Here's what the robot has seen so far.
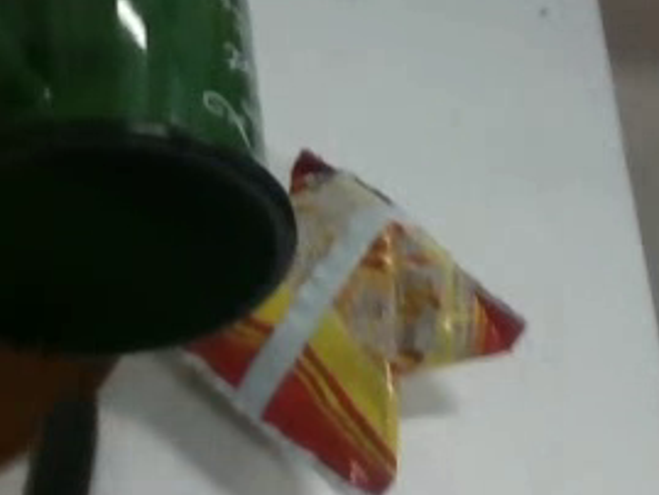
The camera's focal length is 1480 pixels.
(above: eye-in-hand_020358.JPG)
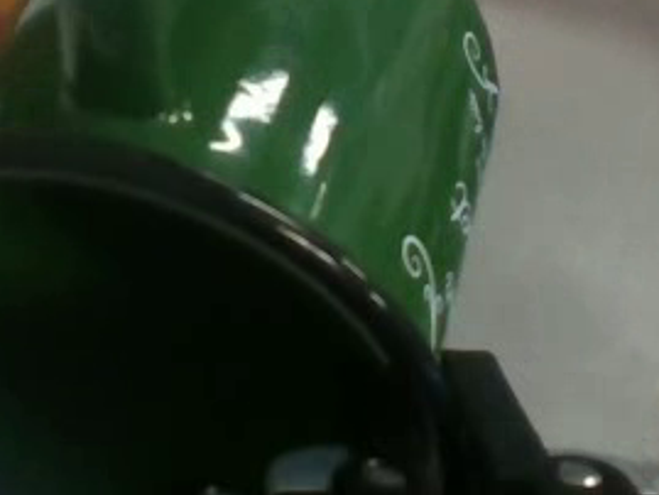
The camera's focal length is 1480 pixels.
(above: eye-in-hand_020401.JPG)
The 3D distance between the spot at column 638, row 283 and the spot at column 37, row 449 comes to 1085 millimeters.
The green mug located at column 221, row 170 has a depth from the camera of 152 millimeters.
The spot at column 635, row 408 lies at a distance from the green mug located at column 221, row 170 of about 1090 millimeters.
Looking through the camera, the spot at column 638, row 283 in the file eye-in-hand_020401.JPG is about 1254 millimeters away.
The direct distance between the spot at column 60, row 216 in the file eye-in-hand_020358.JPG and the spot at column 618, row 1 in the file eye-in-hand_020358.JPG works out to 1052 millimeters.
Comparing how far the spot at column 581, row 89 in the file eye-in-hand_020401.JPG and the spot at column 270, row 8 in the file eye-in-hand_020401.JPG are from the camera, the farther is the spot at column 581, row 89 in the file eye-in-hand_020401.JPG.
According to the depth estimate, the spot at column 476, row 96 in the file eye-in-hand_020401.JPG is 203 millimeters from the camera.
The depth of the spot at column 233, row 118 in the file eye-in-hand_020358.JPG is 325 millimeters.
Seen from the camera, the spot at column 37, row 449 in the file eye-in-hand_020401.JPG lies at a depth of 209 millimeters.
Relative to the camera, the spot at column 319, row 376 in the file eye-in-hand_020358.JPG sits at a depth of 393 millimeters.
